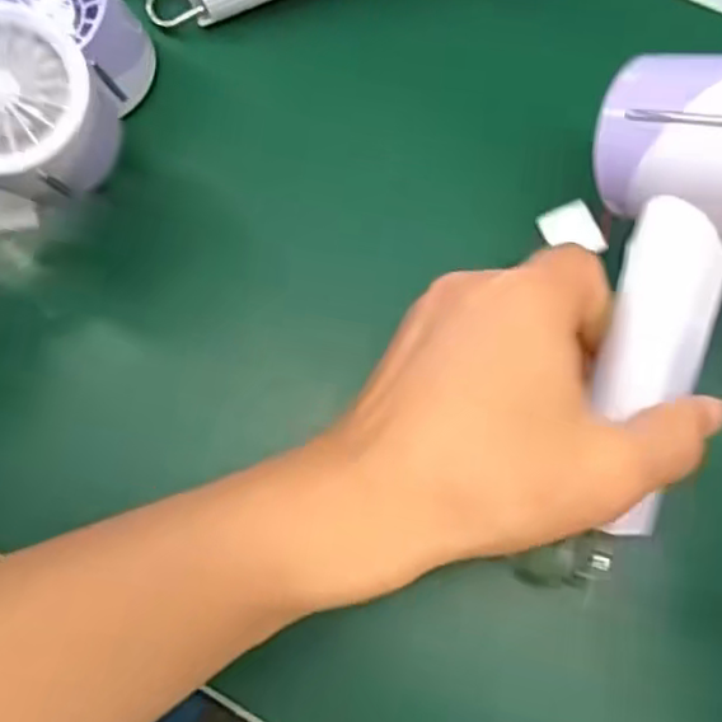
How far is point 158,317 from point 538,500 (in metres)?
0.29

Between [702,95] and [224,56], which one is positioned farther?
[224,56]

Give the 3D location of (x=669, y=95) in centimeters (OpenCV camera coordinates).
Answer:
(10.5, -9.1, 27.2)

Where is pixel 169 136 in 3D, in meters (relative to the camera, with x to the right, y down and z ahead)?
(-0.102, -0.120, 0.432)

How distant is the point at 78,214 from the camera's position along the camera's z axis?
42.2 centimetres

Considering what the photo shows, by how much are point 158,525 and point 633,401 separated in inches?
6.46

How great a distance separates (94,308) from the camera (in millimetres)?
448

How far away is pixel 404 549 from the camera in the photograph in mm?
248

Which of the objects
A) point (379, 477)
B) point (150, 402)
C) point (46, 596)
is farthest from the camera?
point (150, 402)

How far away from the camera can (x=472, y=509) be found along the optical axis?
244mm

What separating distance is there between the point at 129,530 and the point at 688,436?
184 millimetres

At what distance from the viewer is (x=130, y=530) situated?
0.920 ft

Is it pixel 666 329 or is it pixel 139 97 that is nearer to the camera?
pixel 666 329

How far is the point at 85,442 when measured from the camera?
47.0cm

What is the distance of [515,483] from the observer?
0.804 ft

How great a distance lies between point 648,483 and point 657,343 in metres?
0.05

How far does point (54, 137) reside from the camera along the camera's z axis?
0.29 m

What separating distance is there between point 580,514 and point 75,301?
0.978ft

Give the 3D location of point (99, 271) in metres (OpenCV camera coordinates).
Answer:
(-0.139, -0.049, 0.442)

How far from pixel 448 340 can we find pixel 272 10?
252mm

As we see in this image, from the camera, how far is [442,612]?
1.196 ft

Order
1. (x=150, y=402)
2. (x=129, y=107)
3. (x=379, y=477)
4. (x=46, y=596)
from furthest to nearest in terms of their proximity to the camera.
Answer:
(x=150, y=402) > (x=129, y=107) > (x=46, y=596) > (x=379, y=477)
